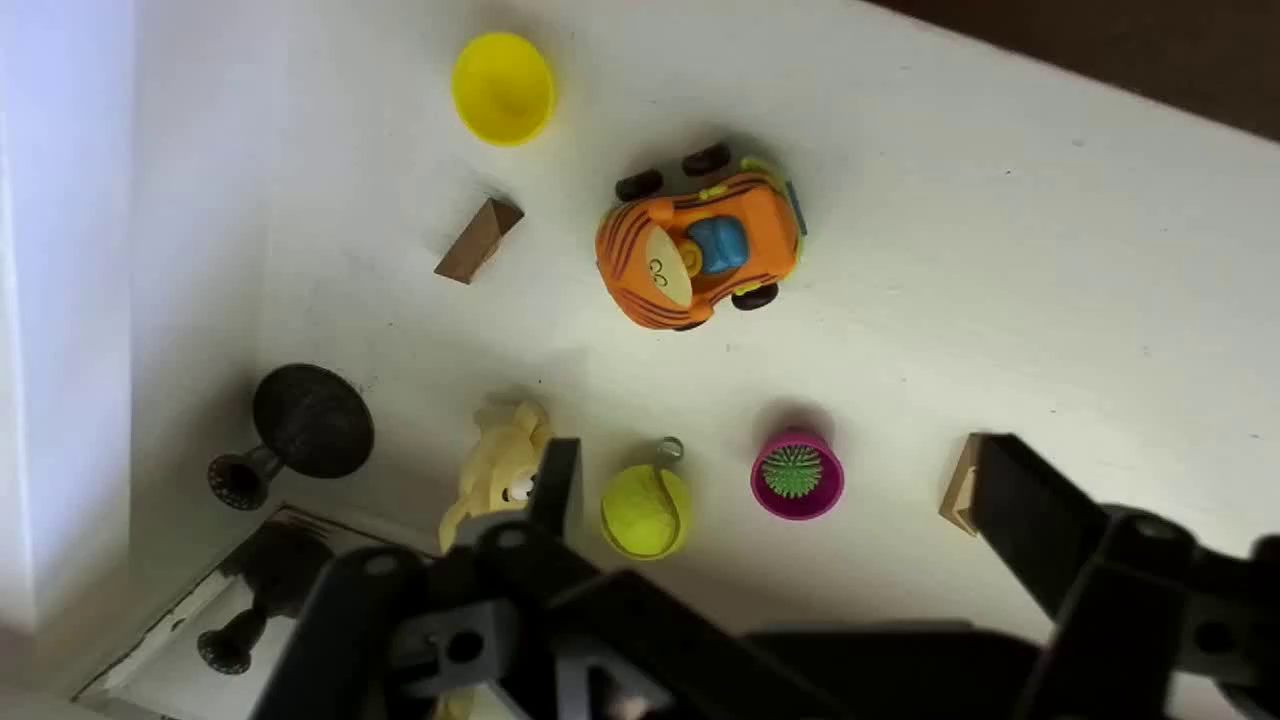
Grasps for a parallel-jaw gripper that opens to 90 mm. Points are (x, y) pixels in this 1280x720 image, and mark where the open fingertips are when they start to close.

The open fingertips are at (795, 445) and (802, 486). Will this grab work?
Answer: No

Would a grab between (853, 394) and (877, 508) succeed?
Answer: No

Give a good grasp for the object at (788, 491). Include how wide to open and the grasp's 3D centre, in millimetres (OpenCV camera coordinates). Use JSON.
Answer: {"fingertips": [[737, 467], [858, 465]], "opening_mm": 81, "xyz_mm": [105, 70, 500]}

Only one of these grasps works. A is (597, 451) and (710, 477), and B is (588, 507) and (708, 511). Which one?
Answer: B

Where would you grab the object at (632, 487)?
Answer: [[591, 483], [706, 517]]

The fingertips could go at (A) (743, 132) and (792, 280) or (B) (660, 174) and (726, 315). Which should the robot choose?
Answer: B

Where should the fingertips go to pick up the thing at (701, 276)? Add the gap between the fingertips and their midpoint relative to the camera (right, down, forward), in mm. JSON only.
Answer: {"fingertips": [[666, 172], [728, 316]], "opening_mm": 90, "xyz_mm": [31, -67, 417]}

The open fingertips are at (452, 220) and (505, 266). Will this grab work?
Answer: Yes

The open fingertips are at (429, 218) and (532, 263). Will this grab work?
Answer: Yes

